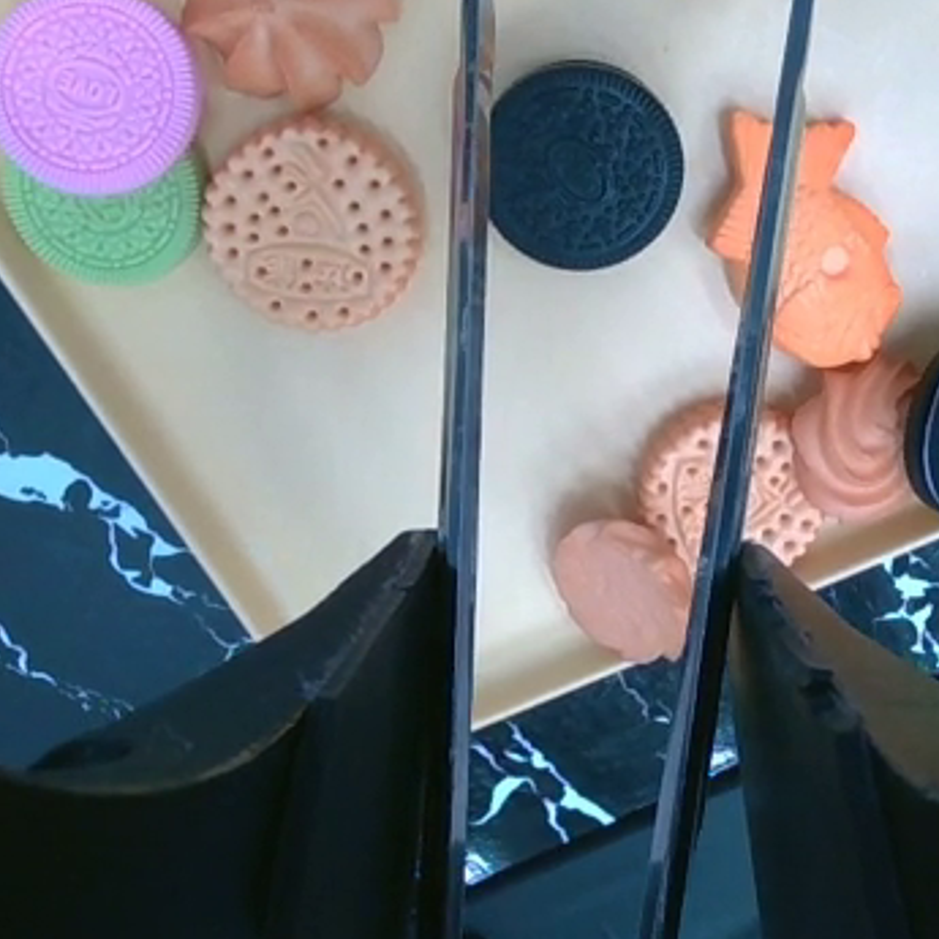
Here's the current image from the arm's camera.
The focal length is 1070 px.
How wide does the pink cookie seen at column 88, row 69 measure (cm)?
4.5 cm
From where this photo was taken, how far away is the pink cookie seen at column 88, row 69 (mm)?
222 mm
